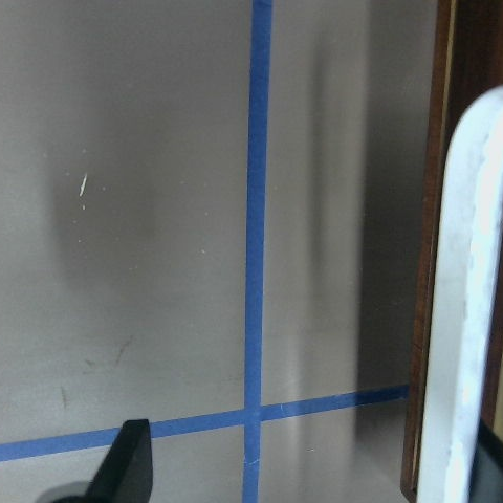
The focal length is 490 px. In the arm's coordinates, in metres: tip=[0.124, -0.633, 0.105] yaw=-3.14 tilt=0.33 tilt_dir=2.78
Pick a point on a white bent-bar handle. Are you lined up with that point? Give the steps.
White bent-bar handle: pixel (493, 125)
Where the gripper would land: (219, 317)
Gap right in the image ≈ 0.048 m
Gap up in the image ≈ 0.095 m
Image right, in the arm's axes = (cos(yaw), sin(yaw)) = (cos(-3.14), sin(-3.14)) = (-1.000, -0.002)
Image up, in the arm's axes = (-sin(yaw), cos(yaw)) = (0.002, -1.000)
Move = gap right × image right + gap up × image up = 0.048 × (-1.000, -0.002) + 0.095 × (0.002, -1.000) = (-0.048, -0.095) m
New position = tip + move = (0.124, -0.633) + (-0.048, -0.095) = (0.076, -0.728) m
Length of the move = √((-0.048)² + (-0.095)²) = 0.106 m
Lined up (within 0.02 m)? 0.106 ≥ 0.02, so no
